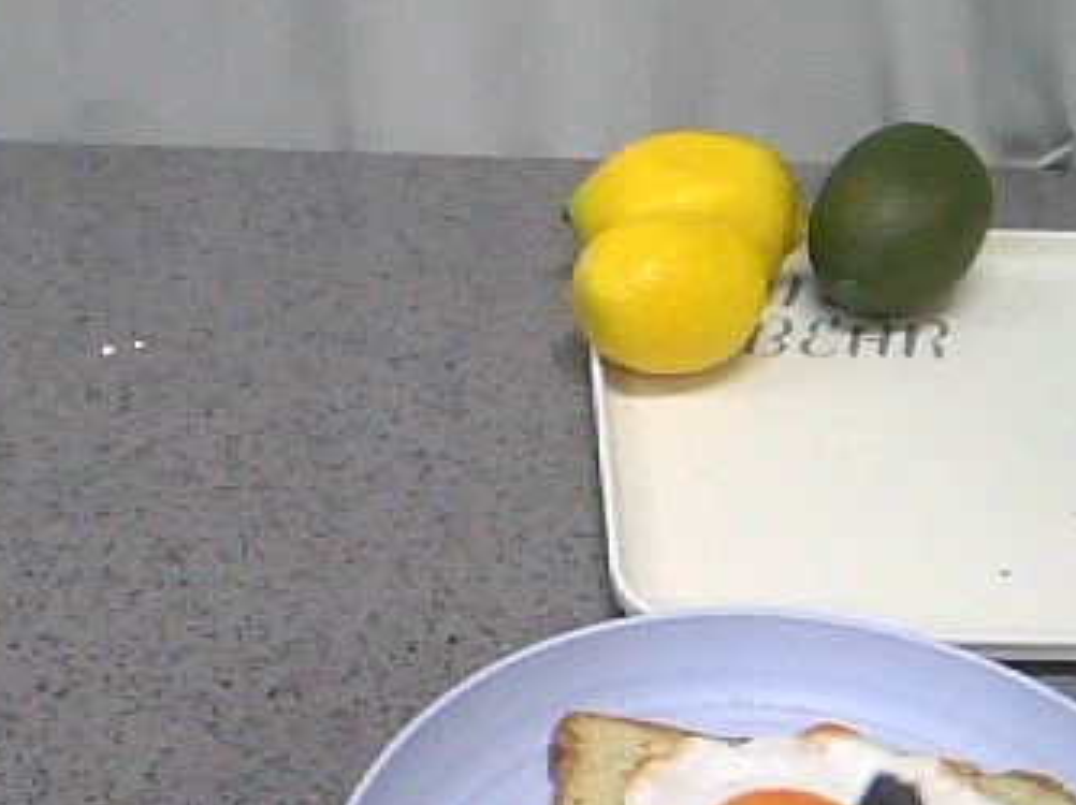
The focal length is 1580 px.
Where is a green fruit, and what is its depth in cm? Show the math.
Pixel: (897, 223)
Edge pixels: (854, 310), (944, 131)
Span in pixels = √((944 - 854)² + (310 - 131)²) = 200 px
Physical span ≈ 7.5 cm
Depth = focal length × physical span / span in pixels = 1580 × 7.5 / 200 = 59.2 cm
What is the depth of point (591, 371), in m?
0.574
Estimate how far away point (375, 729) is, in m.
0.443
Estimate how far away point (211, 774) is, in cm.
42.6
